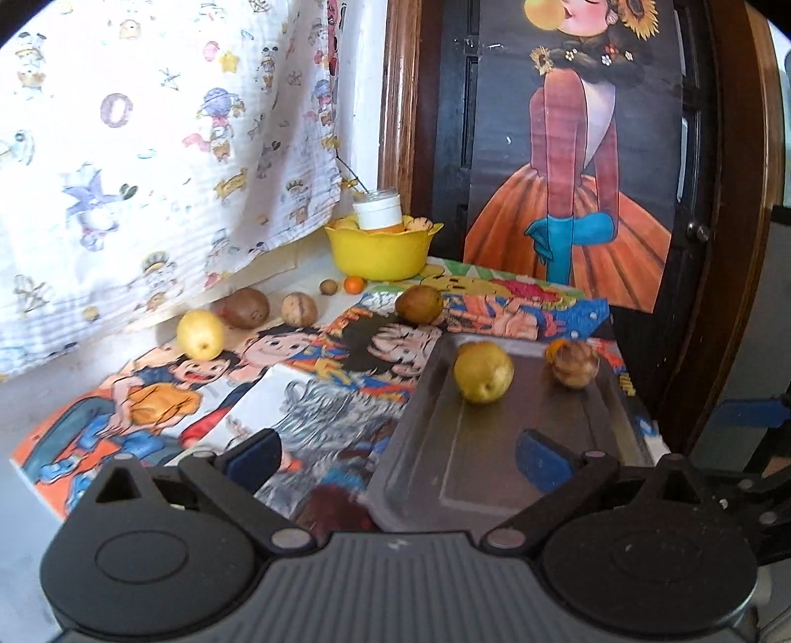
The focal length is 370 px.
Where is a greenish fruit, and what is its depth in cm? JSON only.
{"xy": [419, 304], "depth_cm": 46.7}
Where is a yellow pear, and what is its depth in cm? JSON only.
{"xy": [483, 371], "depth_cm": 30.6}
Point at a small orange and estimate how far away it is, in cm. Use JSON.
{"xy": [554, 348], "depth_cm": 38.3}
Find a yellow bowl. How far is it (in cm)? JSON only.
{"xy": [380, 252], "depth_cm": 59.3}
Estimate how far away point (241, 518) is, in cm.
6.3
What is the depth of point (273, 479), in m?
0.226
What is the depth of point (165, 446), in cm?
23.7
